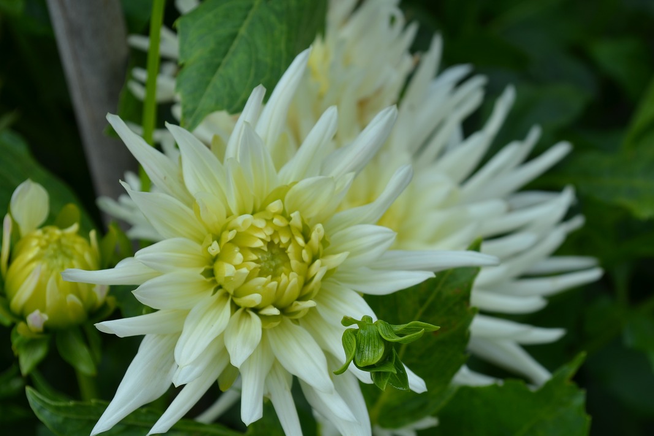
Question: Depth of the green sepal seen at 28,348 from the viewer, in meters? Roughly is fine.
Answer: It's 0.41 m away.

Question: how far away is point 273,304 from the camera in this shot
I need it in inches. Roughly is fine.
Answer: Approximately 16 in.

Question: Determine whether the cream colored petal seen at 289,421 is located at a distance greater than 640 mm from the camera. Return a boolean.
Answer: False

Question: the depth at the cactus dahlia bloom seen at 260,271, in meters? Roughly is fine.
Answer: Approximately 0.40 m.

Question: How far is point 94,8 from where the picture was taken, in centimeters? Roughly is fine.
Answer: Its depth is about 45 cm.

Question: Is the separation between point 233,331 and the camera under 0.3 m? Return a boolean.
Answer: False

